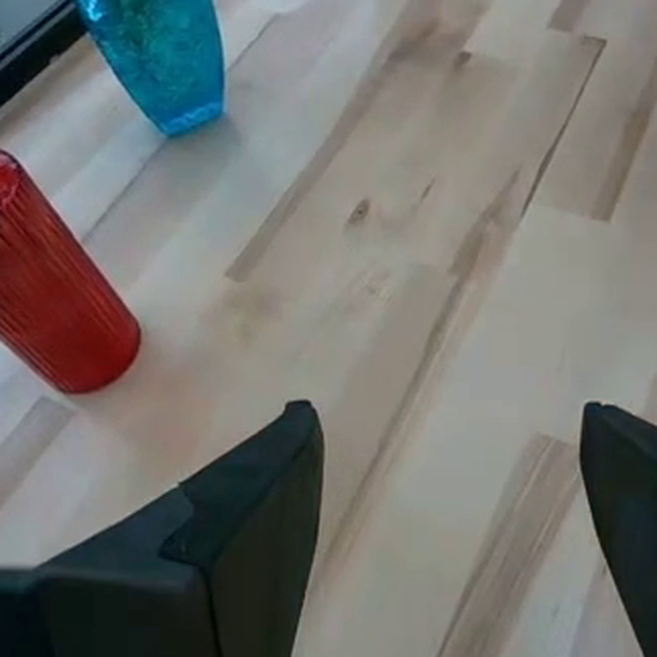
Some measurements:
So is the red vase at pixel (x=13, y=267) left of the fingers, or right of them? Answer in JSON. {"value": "left"}
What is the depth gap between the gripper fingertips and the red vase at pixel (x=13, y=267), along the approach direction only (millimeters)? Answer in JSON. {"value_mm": 142}
